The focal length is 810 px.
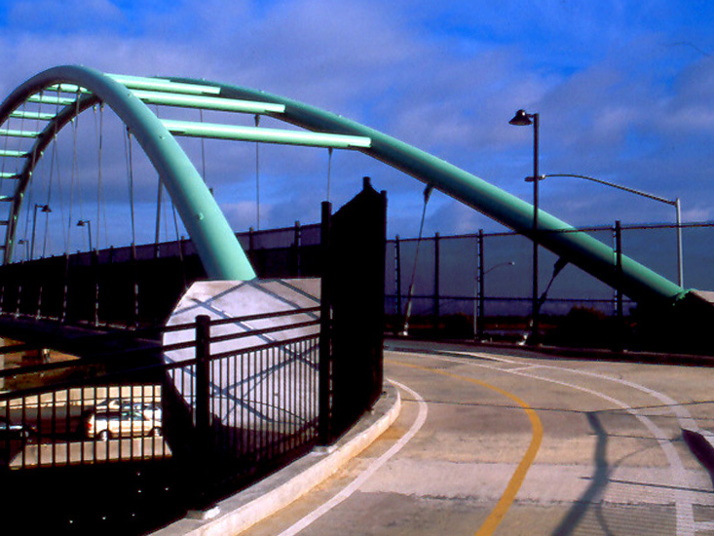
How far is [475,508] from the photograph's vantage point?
670cm

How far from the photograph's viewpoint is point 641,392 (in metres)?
13.4

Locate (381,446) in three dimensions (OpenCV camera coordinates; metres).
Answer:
(0.27, 2.01, 9.14)

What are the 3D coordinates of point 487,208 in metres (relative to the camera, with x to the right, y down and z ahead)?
(5.39, -2.48, 33.74)

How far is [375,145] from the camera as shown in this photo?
34.8m

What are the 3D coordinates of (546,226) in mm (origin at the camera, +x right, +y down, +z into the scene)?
(7435, -1622, 32071)

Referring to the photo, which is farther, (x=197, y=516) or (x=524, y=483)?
(x=524, y=483)

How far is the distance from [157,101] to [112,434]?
19.0 meters

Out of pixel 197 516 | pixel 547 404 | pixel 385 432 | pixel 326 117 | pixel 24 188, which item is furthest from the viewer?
pixel 24 188

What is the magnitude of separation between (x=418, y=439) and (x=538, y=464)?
178 cm

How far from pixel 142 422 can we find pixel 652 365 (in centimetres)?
1373

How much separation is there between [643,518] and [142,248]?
2253cm

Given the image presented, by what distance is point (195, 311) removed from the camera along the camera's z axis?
498 inches

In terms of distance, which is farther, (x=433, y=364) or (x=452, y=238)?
(x=452, y=238)

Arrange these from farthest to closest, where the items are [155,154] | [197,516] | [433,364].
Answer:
1. [155,154]
2. [433,364]
3. [197,516]

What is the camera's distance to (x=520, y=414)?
37.2 ft

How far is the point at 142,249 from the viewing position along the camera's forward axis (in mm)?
26732

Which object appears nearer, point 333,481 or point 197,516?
point 197,516

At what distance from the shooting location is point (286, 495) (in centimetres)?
677

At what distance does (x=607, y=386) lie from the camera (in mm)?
14202

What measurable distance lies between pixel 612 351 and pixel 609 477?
40.4ft

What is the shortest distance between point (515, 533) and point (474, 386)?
866 cm

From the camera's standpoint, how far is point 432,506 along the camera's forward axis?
678 cm
